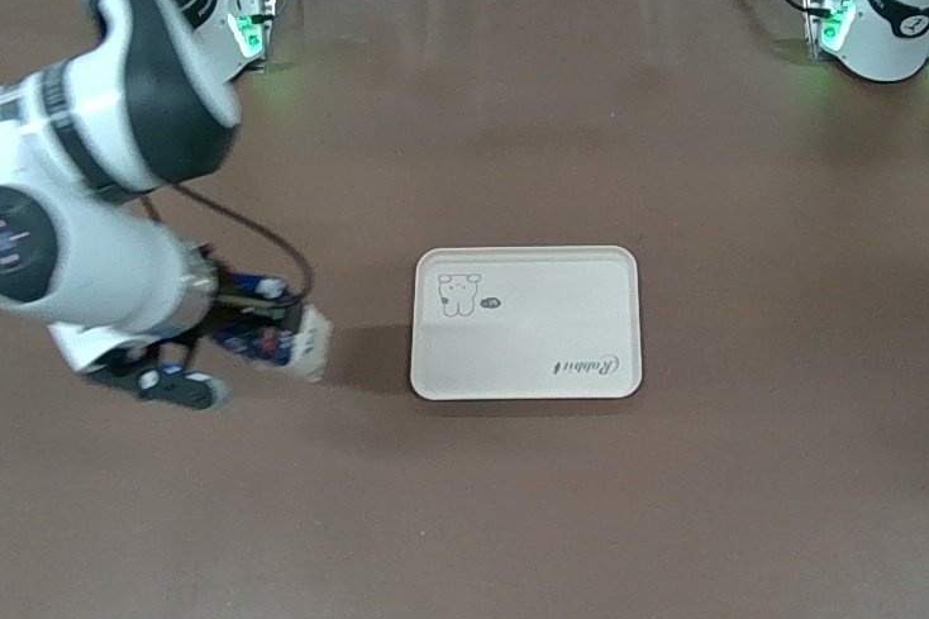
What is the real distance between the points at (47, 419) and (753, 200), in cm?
101.4
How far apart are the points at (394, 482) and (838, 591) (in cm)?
56.4
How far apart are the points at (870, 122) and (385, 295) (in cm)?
76.3
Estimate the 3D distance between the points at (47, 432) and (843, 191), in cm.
114.2
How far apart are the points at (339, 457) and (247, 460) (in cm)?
12.0
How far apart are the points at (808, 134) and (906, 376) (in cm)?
38.6
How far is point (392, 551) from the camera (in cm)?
103.8
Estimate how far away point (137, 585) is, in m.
1.03
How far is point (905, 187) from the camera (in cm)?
120.0
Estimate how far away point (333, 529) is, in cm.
105.1
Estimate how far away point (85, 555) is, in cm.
104.3
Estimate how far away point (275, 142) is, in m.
1.25
